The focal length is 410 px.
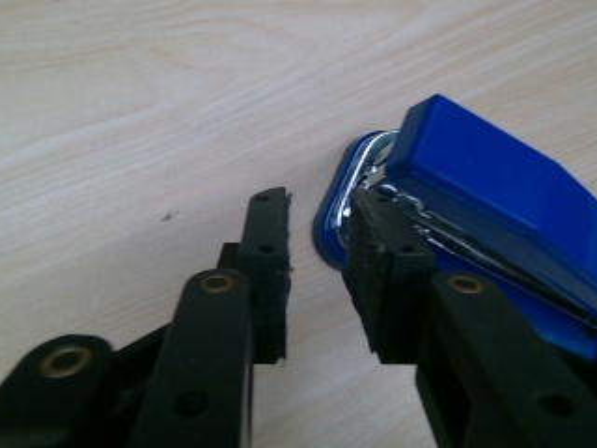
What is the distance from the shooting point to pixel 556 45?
0.648 feet

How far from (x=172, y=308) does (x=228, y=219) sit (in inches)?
1.49

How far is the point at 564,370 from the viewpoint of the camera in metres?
0.057

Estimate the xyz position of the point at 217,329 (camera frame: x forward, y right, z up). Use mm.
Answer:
(64, -13, -17)

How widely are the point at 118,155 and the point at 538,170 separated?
142 millimetres

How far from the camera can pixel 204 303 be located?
0.071 metres

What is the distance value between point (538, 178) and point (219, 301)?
0.101 metres

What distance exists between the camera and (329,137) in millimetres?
166

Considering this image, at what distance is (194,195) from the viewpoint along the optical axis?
0.152 metres

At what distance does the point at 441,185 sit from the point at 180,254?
0.092 meters

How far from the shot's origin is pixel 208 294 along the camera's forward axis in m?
0.073

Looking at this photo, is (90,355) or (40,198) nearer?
(90,355)

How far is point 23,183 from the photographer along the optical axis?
142mm

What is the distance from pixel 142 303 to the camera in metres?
0.141

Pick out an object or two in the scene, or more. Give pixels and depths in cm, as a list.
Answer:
- stapler [500, 215]: 11.4 cm

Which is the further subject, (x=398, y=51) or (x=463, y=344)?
(x=398, y=51)

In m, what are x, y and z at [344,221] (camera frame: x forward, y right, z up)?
(0.153, 0.017, 0.001)

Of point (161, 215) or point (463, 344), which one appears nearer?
point (463, 344)
